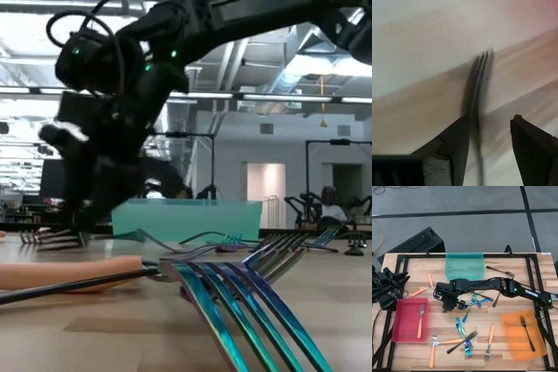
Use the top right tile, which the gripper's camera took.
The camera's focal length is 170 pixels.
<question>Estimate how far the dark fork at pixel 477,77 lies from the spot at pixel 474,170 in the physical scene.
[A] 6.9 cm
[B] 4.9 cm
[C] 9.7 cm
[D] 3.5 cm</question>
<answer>A</answer>
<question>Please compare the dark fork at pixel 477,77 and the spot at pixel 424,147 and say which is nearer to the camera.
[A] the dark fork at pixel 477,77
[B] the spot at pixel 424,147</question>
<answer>B</answer>
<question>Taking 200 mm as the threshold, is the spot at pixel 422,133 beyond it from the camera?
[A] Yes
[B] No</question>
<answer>B</answer>
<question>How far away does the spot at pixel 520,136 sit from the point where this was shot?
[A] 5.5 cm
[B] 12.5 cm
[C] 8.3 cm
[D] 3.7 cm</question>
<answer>C</answer>
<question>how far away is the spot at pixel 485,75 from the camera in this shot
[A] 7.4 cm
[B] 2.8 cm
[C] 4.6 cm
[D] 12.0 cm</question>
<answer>D</answer>
